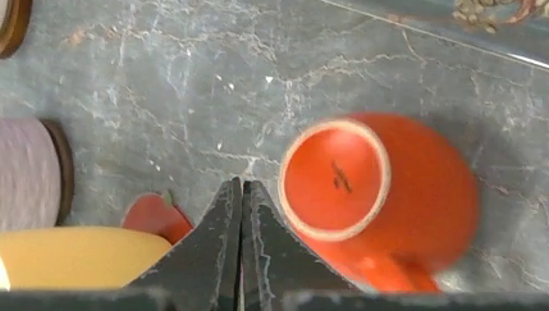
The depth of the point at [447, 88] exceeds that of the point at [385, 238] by 1.7 inches.
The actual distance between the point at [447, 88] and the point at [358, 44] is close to 1.8 inches.
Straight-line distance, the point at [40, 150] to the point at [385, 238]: 11.5 inches.
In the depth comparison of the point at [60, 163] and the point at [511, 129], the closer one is the point at [511, 129].
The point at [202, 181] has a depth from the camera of 12.0 inches.
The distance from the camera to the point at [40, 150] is 15.0 inches.
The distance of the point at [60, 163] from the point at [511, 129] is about 12.2 inches.
